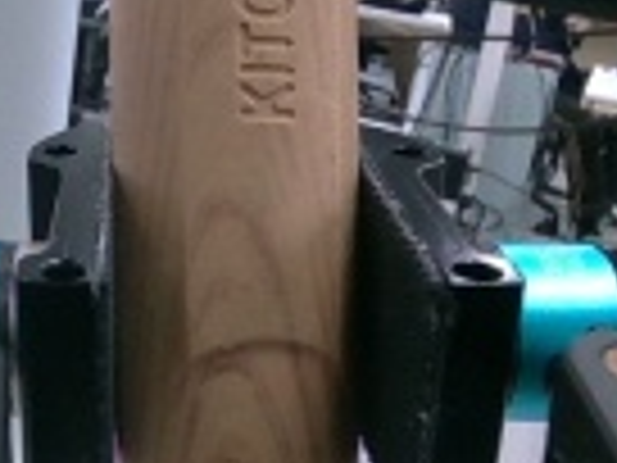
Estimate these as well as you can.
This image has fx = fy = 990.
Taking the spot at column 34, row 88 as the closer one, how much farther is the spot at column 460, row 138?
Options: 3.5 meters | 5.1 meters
3.5 meters
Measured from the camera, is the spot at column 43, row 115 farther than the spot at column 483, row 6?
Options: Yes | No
No
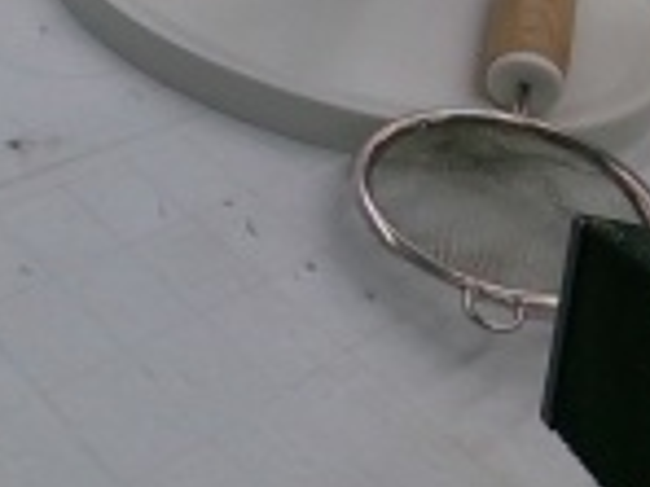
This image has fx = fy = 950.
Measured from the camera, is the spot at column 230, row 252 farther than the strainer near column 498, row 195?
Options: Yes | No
No
